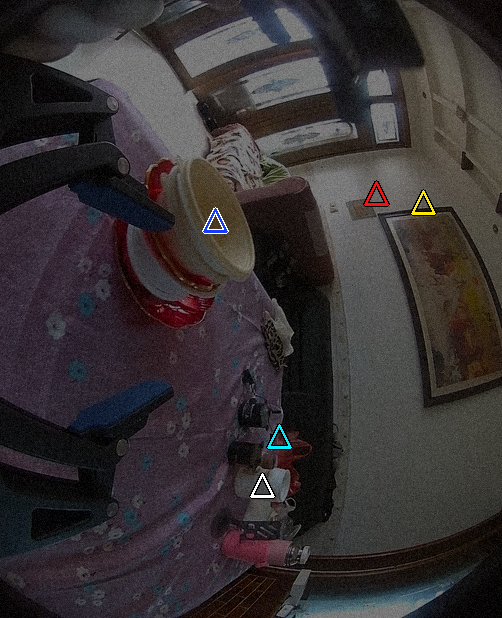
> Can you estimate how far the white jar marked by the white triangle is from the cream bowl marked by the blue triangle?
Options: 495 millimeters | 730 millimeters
495 millimeters
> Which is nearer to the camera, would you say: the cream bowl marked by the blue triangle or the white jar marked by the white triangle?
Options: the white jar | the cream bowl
the cream bowl
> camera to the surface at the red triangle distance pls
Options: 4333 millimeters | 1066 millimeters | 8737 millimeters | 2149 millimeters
2149 millimeters
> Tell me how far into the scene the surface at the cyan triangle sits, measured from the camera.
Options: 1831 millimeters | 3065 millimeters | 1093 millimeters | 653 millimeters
1093 millimeters
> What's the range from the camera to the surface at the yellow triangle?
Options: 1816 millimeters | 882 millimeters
1816 millimeters
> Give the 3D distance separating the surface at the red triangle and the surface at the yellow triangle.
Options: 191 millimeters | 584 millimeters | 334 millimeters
584 millimeters
